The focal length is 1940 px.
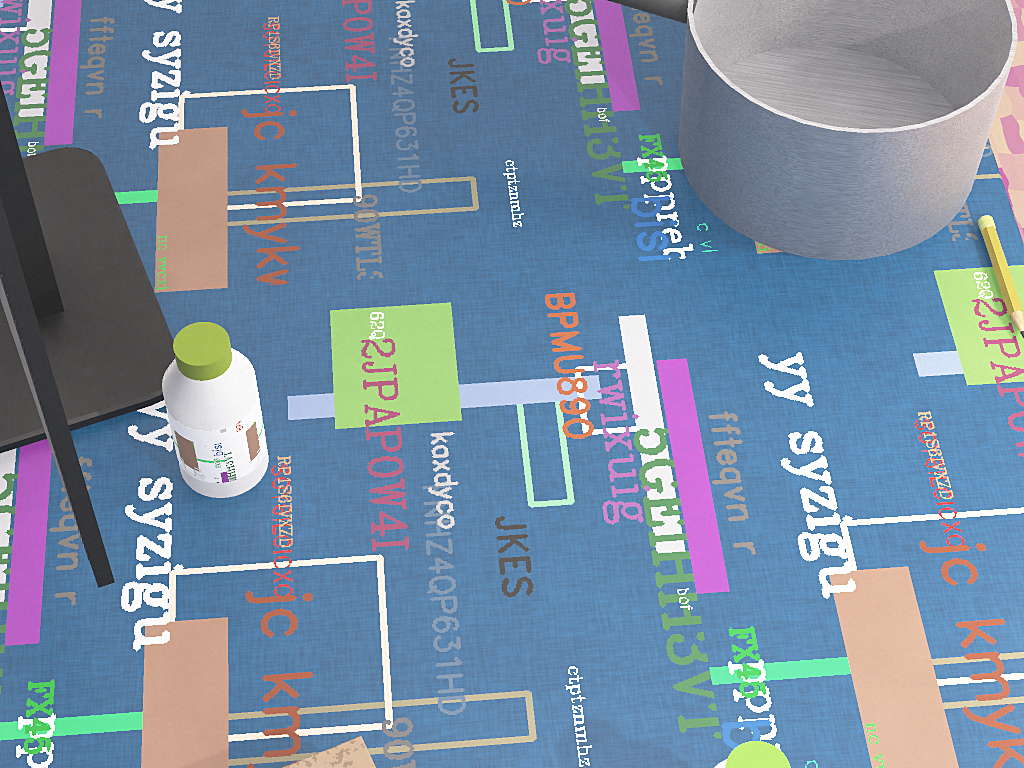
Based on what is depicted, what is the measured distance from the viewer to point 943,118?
1126mm

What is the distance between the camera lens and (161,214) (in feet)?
4.039

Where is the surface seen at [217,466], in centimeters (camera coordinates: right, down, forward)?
(-16.3, 4.6, 107.5)

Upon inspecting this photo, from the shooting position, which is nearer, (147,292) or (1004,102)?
(147,292)

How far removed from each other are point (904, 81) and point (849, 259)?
0.165m

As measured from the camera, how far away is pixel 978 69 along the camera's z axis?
1.242 meters

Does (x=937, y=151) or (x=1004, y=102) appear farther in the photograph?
(x=1004, y=102)

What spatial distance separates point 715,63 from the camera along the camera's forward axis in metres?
1.295

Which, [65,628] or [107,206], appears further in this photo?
[107,206]

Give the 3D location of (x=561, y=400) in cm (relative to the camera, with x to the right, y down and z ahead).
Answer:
(2.9, 1.0, 114.3)

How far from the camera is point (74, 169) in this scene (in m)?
1.241

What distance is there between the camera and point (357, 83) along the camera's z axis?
130.5cm

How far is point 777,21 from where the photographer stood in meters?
1.302

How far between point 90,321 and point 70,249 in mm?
61

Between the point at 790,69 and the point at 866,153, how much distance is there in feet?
0.639

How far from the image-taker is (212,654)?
3.404 feet

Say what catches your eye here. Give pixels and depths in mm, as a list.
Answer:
- bottle (214, 413): 1039 mm
- pot (838, 84): 1301 mm

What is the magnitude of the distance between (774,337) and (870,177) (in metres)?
0.111
